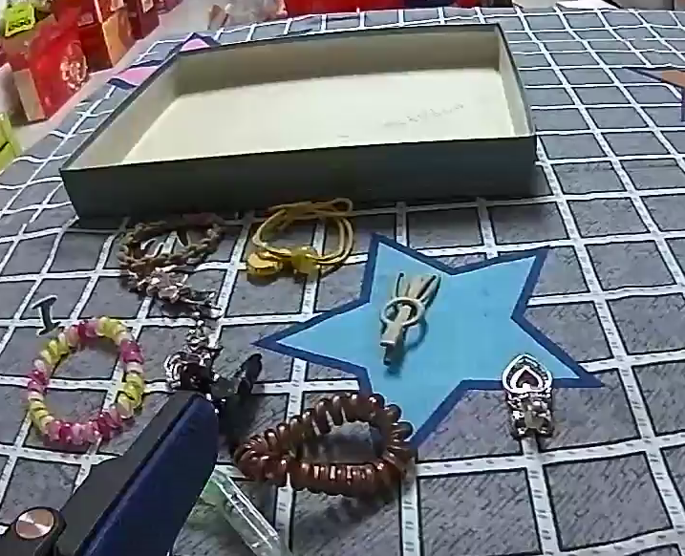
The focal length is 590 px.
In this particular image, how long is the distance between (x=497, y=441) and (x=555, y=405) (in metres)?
0.03

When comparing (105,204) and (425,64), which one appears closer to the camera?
(105,204)

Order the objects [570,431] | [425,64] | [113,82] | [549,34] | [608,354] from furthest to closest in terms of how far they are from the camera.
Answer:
[113,82] > [549,34] > [425,64] > [608,354] > [570,431]

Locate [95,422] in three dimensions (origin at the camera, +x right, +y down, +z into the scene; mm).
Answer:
(-105, 60, 226)

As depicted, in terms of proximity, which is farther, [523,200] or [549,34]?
[549,34]

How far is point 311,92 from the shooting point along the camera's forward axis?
0.45 m

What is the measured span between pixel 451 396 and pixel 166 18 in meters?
3.43

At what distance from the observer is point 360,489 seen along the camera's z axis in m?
0.18

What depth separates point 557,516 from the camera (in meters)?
0.17

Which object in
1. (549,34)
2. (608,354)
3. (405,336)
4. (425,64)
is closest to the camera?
(608,354)

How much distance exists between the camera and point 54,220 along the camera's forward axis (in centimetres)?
36.7

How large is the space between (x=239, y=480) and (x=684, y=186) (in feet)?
0.91

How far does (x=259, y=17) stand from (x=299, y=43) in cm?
58.3

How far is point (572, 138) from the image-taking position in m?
0.35

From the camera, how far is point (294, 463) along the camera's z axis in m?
0.18

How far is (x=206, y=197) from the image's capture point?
0.33 m

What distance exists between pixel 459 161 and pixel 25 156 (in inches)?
15.16

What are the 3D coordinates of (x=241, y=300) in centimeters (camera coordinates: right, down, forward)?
(-4.9, 1.1, 27.8)

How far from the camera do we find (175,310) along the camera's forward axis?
28.0cm

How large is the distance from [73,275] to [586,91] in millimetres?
376

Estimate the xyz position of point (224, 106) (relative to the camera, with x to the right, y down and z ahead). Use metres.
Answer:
(-0.099, -0.136, 0.459)

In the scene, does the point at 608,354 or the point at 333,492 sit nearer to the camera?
the point at 333,492

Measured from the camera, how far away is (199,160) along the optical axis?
31.8 centimetres
